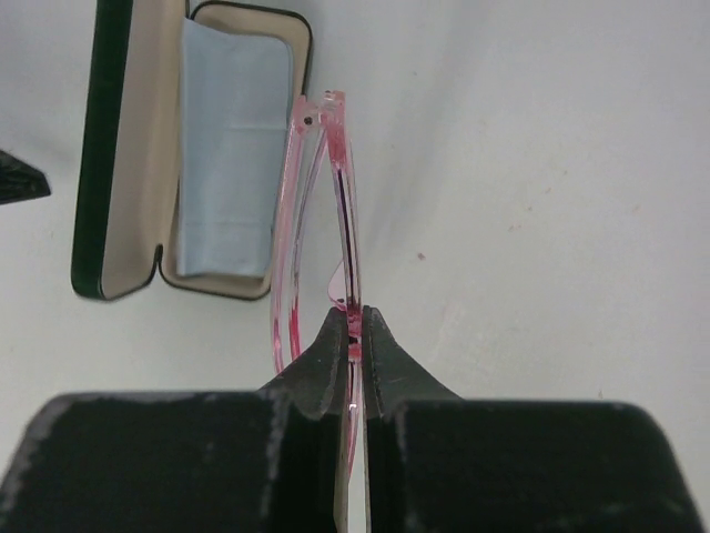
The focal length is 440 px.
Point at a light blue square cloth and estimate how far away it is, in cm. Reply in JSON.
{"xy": [234, 146], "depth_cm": 25.0}
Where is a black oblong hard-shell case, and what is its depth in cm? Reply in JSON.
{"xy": [216, 291], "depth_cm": 26.3}
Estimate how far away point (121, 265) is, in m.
0.203
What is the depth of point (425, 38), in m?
0.251
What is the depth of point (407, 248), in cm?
26.2
